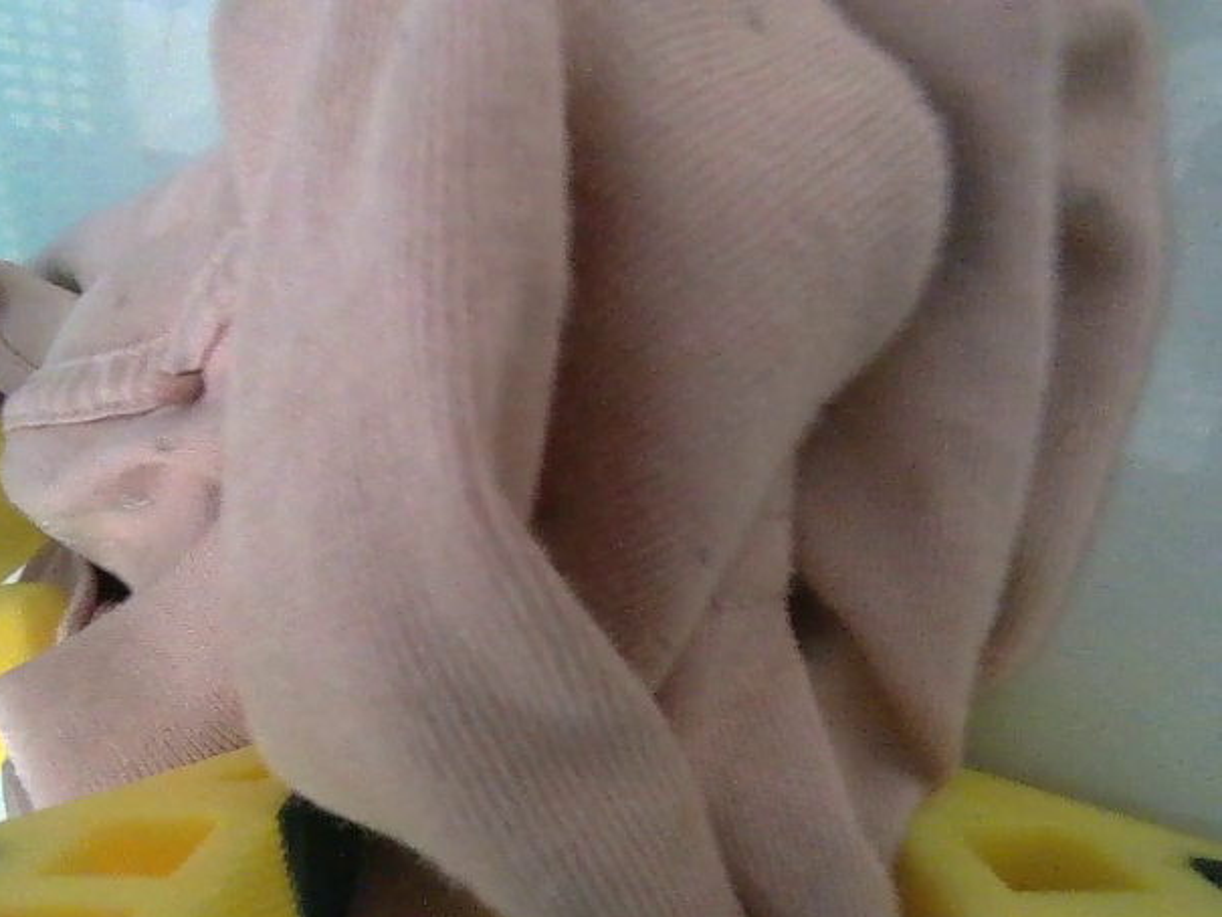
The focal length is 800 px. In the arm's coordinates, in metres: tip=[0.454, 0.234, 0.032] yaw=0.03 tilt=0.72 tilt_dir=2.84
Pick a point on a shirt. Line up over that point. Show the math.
Shirt: pixel (594, 404)
Where the gripper would land: (583, 768)
Offset right in the image ≈ 0.013 m
Offset up in the image ≈ 0.047 m
Image right, in the arm's axes = (cos(yaw), sin(yaw)) = (cos(0.03), sin(0.03)) = (1.000, 0.030)
Image up, in the arm's axes = (-sin(yaw), cos(yaw)) = (-0.030, 1.000)
Move = offset right × image right + offset up × image up = 0.013 × (1.000, 0.030) + 0.047 × (-0.030, 1.000) = (0.012, 0.047) m
New position = tip + move = (0.454, 0.234) + (0.012, 0.047) = (0.466, 0.281) m
Length of the move = √(0.012² + 0.047²) = 0.049 m
Already lined up (within 0.02 m)? 0.049 ≥ 0.02, so no
